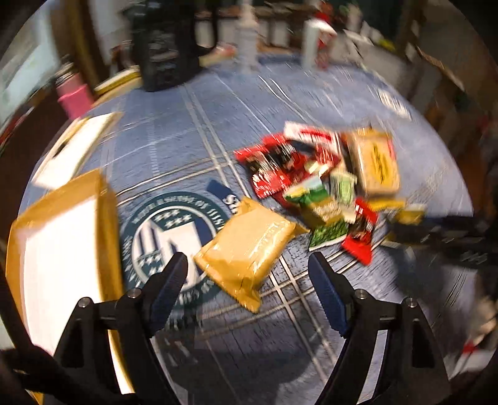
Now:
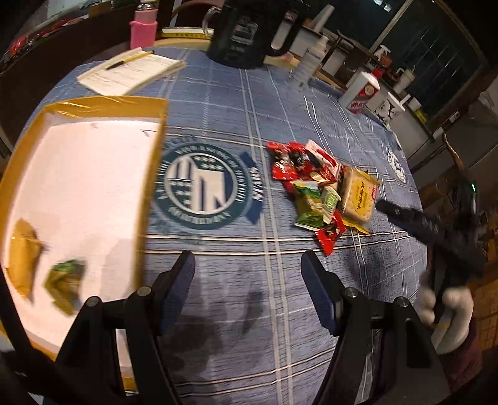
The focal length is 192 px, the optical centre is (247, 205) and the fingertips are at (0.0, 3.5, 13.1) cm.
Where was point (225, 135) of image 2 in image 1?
[181, 172]
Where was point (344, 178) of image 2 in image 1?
[349, 151]
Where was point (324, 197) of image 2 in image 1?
[335, 189]
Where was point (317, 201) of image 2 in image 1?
[329, 200]
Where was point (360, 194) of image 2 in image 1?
[377, 160]
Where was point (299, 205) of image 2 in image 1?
[307, 219]
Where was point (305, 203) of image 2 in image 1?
[313, 215]
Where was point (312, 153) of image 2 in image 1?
[295, 139]
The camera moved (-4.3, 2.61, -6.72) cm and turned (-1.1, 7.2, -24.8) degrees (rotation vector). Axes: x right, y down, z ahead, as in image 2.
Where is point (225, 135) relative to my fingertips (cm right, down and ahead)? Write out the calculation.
Same point in image 1: (181, 172)
Lens distortion: small
Corrected for the turn = (181, 172) rotated by (1.1, -7.2, 24.8) degrees = (175, 135)
Parallax in x = 175 - 225 = -50 px
Pixels from centre = 175 - 247 = -72 px
Depth = (focal length * move right - pixels from centre * move ahead) / parallax = (192 * (-4.3) - (-72) * (-6.72)) / (-50) = (-825.6 - 483.84) / (-50) = -1309.44 / (-50) = 26.2 cm
Right of the camera ~ -3.2 cm
Down from the camera ~ -10.0 cm
From the fingertips = (right, down, depth) - fingertips = (-3.2, -10.0, 26.2) - (0.0, 3.5, 13.1) = (-3.2, -13.5, 13.1) cm
Between the fingers? no
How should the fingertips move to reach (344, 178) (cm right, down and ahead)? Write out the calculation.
Same point in image 1: (349, 151)
Lens distortion: too large to triangulate
Depth by eye ~ 27.9 cm
Right of the camera ~ 15.6 cm
Down from the camera ~ -4.4 cm
From the fingertips = (right, down, depth) - fingertips = (15.6, -4.4, 27.9) - (0.0, 3.5, 13.1) = (15.6, -7.9, 14.8) cm
Between the fingers? no
